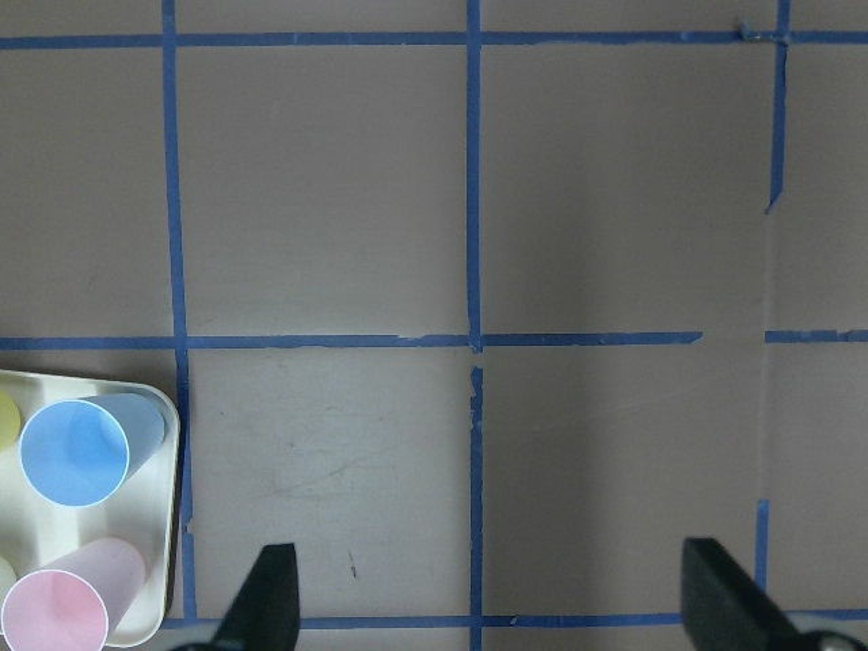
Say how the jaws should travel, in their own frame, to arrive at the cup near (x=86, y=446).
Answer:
Left 28.7 centimeters, down 7.1 centimeters and forward 31.7 centimeters
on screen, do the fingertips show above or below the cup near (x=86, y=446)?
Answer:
Below
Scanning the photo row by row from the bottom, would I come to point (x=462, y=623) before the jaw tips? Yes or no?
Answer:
Yes
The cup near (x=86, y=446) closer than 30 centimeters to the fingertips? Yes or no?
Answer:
No
